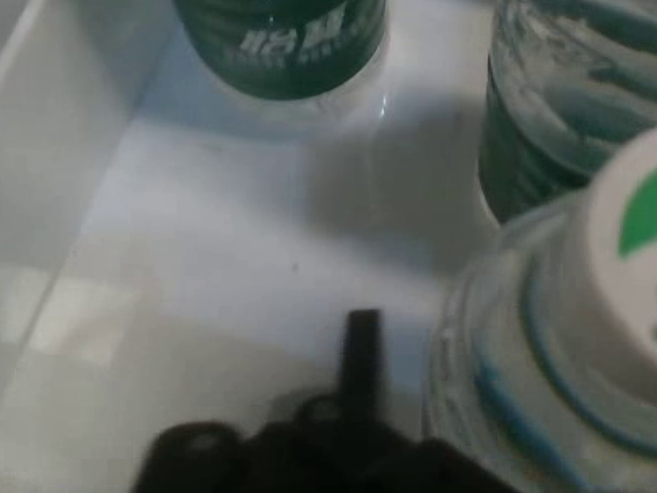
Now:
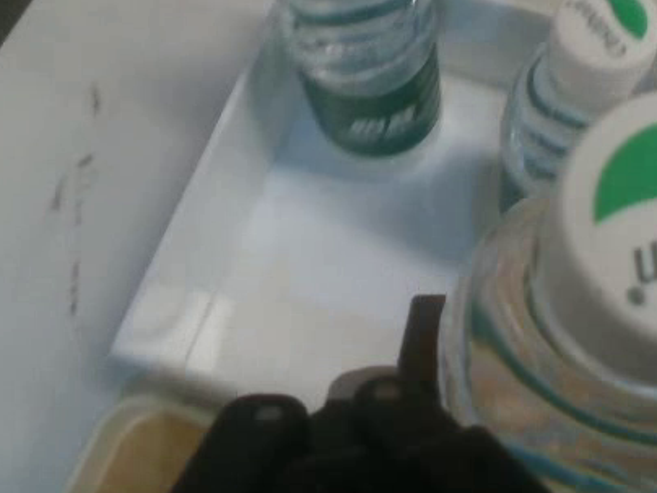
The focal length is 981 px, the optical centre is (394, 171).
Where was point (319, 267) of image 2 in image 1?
[202, 272]
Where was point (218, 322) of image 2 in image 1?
[40, 362]
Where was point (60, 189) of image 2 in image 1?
out of view
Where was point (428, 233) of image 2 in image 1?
[371, 217]
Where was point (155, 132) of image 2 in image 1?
out of view
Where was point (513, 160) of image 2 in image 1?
[520, 81]
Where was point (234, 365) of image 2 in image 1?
[64, 430]
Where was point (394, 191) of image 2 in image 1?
[318, 153]
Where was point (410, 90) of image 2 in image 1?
out of view
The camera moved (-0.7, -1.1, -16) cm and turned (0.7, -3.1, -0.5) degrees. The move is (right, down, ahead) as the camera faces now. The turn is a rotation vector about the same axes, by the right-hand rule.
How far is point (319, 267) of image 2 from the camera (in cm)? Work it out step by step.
Same point in image 1: (202, 272)
Lens distortion: small
Without the rotation = (202, 272) rotated by (-0.7, 3.1, 0.5) degrees = (255, 282)
Parallax in x = 255 − 319 = -64 px
Pixels from centre = 255 − 394 = -139 px
Depth = (focal length × move right − pixels from centre × move ahead) / parallax = (981 × (-0.7) − (-139) × (-16)) / (-64) = (-686.7 − 2224) / (-64) = -2910.7 / (-64) = 45.5 cm
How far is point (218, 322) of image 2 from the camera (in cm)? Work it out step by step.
Same point in image 1: (40, 362)
Lens distortion: small
Without the rotation = (40, 362) rotated by (-0.7, 3.1, 0.5) degrees = (96, 368)
Parallax in x = 96 − 218 = -122 px
Pixels from centre = 96 − 394 = -298 px
Depth = (focal length × move right − pixels from centre × move ahead) / parallax = (981 × (-0.7) − (-298) × (-16)) / (-122) = (-686.7 − 4768) / (-122) = -5454.7 / (-122) = 44.7 cm
